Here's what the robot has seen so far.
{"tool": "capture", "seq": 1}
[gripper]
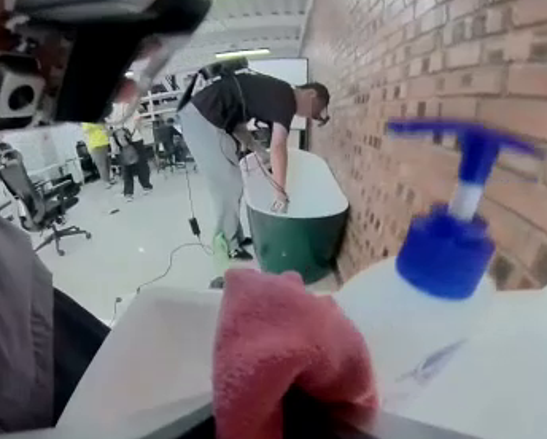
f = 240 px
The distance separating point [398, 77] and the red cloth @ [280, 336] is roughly 0.922 m.
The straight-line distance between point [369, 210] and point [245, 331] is 1.038 m.
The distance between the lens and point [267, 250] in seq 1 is 1.421 m.
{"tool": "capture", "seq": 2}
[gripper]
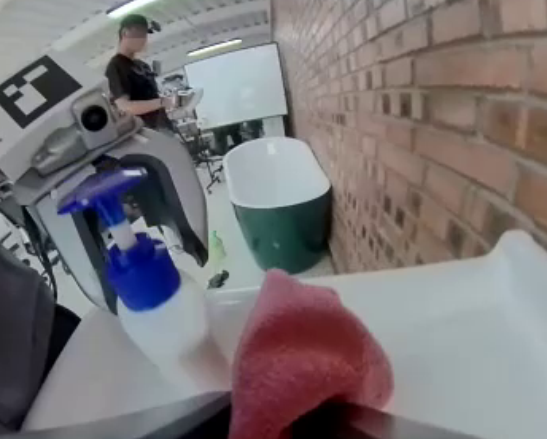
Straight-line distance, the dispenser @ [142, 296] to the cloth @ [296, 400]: 0.087 m.
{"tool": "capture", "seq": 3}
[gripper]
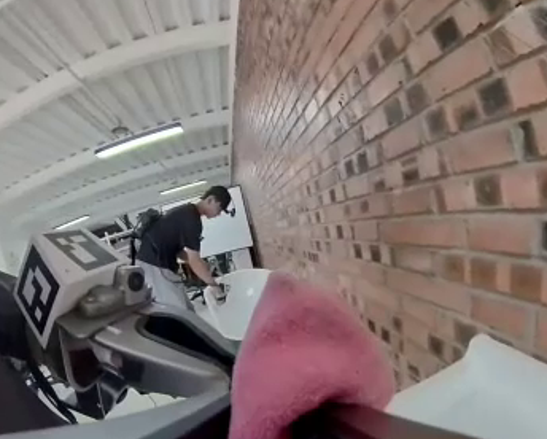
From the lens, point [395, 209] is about 0.521 m away.
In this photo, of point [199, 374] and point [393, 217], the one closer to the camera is point [199, 374].
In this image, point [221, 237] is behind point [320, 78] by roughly 2.746 m.
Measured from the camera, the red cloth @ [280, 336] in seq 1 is 0.080 m away.
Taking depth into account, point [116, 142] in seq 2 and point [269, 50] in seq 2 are 3.345 m apart.
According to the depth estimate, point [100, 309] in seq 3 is 0.145 m from the camera.
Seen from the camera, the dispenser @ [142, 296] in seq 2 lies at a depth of 0.104 m.
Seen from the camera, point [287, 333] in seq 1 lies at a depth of 0.081 m.
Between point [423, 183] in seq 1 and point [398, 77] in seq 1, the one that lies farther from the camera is point [398, 77] in seq 1.
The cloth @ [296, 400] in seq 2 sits 0.063 m from the camera.
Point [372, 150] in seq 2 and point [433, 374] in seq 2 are 0.642 m apart.
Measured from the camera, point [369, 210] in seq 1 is 1.025 m away.
